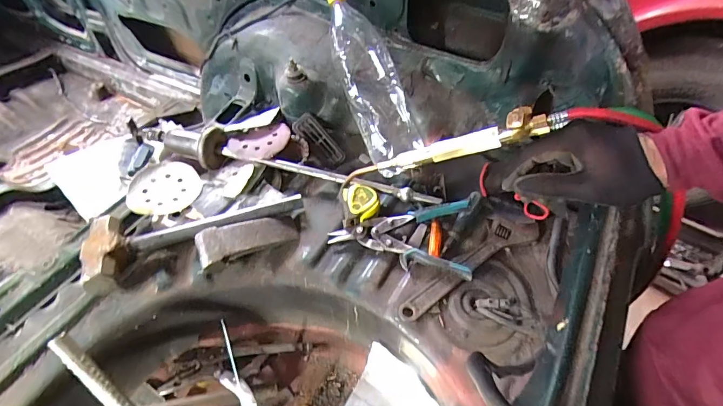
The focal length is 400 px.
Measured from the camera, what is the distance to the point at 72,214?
3.564 feet

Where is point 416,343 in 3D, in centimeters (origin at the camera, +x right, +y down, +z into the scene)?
(8.1, 20.5, 58.2)

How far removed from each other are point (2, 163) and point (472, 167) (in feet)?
5.343

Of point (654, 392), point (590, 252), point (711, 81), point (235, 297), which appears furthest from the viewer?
point (711, 81)

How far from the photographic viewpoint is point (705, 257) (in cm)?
154.0

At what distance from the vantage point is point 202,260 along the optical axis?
2.036 ft

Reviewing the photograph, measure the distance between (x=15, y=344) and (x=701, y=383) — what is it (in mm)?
793

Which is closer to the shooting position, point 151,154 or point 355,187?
point 355,187

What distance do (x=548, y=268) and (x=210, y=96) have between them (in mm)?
932

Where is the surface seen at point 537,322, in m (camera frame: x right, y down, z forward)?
(0.254, 0.173, 0.576)

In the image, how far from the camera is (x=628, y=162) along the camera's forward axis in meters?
0.374

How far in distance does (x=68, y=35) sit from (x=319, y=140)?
160.8cm

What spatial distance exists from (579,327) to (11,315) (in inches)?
29.75

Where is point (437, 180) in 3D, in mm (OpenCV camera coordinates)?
(140, -41, 732)

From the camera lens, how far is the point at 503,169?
26.96 inches

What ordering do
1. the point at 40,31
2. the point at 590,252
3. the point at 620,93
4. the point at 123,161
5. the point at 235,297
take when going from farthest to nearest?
the point at 40,31
the point at 123,161
the point at 235,297
the point at 620,93
the point at 590,252

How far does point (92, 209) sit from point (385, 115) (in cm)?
86.7

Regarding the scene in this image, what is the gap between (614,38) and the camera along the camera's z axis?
0.563 m

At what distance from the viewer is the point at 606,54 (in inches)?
22.52

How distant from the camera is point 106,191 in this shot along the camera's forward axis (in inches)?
43.91

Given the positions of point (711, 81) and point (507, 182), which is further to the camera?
point (711, 81)

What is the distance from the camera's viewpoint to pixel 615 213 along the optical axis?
0.404m

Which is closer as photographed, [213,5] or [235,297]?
[235,297]
